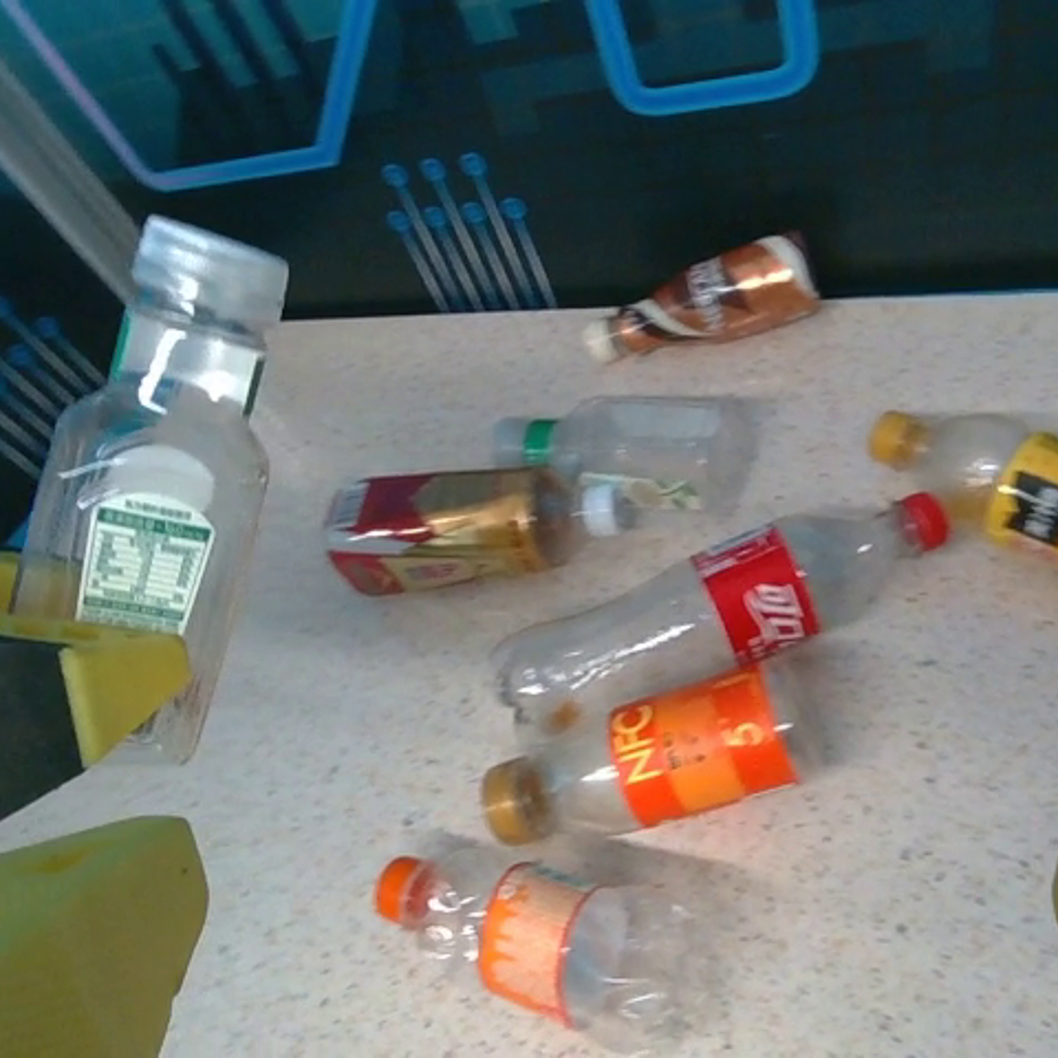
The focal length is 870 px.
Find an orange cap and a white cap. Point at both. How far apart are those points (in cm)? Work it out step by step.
Orange cap: pixel (393, 887), depth ~ 39.7 cm
White cap: pixel (186, 263), depth ~ 24.7 cm
Gap in the image plane ~ 24.2 cm
Depth gap = 39.7 - 24.7 = 15.0 cm
Distance = sqrt(gap in the image plane**2 + depth gap**2) = sqrt(24.2**2 + 15.0**2) = 28.5 cm
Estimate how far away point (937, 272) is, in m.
0.592
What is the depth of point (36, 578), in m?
0.251
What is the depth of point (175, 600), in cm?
25.5
